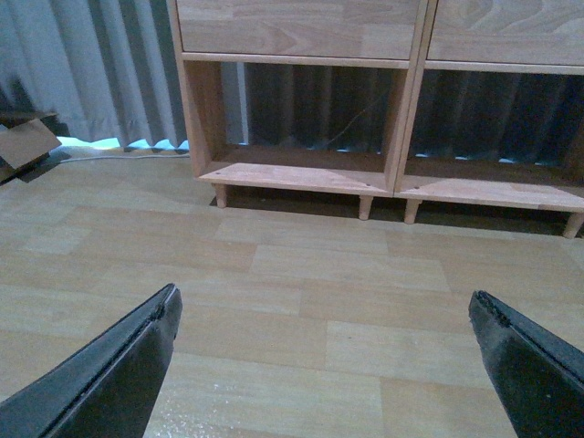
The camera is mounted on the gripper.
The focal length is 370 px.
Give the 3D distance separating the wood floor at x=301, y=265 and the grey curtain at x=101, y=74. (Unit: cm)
111 cm

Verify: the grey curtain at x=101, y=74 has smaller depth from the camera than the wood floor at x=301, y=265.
no

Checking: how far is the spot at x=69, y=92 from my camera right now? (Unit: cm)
144 cm

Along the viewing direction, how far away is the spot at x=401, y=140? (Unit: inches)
40 in

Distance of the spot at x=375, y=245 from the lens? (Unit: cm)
101 cm

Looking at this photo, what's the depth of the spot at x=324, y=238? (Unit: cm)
103 cm

